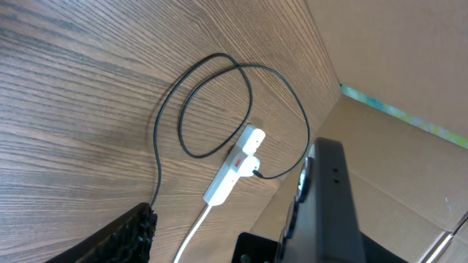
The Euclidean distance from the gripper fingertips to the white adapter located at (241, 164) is 0.41 metres.
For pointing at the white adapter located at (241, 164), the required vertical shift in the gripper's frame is down.
